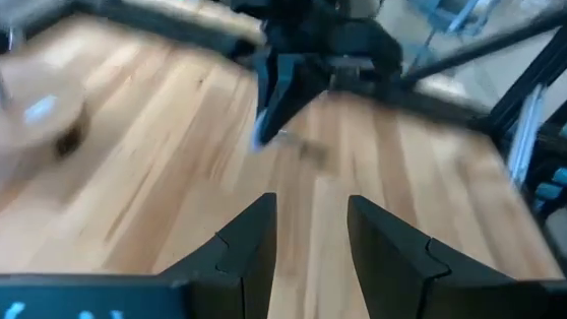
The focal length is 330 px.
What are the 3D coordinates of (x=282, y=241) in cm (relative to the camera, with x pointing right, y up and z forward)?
(0.0, -8.1, 32.6)

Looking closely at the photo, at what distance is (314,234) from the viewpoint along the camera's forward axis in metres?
0.342

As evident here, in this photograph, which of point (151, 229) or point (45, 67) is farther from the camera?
point (45, 67)

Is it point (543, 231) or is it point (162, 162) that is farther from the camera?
point (543, 231)

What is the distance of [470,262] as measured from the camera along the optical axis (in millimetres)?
64

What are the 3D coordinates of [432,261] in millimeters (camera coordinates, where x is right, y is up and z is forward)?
(29, -20, 64)

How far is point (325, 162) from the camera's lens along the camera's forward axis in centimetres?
42.5

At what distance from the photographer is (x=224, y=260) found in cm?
6.2

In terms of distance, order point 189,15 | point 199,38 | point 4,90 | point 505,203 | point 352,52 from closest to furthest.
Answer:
1. point 352,52
2. point 4,90
3. point 505,203
4. point 199,38
5. point 189,15

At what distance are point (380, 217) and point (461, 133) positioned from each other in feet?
1.836

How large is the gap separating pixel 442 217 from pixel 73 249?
0.393m

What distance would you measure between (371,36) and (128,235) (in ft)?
0.872

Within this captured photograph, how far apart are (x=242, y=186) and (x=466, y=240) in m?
0.275

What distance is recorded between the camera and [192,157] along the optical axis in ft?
1.220

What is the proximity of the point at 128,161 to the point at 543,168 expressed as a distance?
0.693 m

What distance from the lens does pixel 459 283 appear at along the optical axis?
54 millimetres

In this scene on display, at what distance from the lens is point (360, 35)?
10.21 inches

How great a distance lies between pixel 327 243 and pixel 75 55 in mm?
414

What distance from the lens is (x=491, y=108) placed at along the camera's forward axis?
56.7cm

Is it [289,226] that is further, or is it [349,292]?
[289,226]

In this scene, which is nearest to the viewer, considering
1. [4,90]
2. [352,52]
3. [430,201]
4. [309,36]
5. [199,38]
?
[352,52]

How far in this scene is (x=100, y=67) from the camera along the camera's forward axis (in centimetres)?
44.1

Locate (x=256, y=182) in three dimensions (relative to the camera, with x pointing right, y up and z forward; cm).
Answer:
(-3.0, -2.6, 37.2)
